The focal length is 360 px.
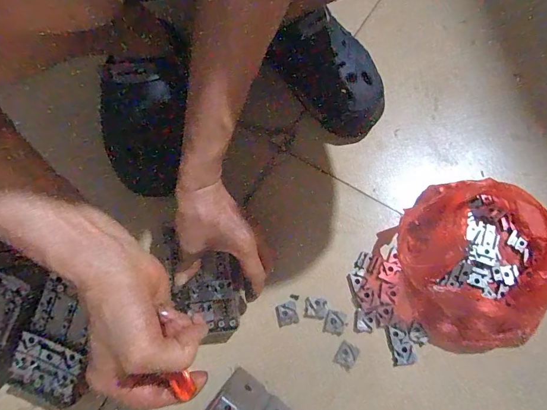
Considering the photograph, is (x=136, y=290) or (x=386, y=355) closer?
(x=136, y=290)

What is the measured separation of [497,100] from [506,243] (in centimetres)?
30.7

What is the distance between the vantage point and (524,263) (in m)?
0.45

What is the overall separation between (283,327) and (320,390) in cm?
8.3

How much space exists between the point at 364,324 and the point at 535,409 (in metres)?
0.23

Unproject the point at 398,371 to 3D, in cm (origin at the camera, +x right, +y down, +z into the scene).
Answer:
(15.2, 20.1, 42.2)

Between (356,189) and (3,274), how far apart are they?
1.425ft

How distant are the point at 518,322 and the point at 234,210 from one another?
1.155 feet

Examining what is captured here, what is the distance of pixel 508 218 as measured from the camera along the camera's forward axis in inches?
18.50

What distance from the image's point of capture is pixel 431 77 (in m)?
0.55

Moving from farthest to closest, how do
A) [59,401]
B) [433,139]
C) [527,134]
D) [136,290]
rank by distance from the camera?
1. [527,134]
2. [433,139]
3. [59,401]
4. [136,290]

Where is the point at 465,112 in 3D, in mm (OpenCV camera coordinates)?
(300, -144, 534)

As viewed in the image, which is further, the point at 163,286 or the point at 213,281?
the point at 213,281

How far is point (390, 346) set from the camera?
430 millimetres

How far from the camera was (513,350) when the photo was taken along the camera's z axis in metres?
0.42

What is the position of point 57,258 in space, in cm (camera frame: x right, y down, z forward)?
(-15.1, 3.8, 26.8)

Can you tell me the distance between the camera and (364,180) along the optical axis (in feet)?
1.66

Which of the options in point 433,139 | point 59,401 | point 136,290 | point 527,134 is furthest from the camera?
point 527,134

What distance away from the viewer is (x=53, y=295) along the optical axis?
42.2cm

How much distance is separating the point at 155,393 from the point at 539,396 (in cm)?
44.2

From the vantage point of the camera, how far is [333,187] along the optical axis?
506 millimetres

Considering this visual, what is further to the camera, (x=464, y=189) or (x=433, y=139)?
(x=433, y=139)

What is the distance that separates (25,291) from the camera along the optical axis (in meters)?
0.42
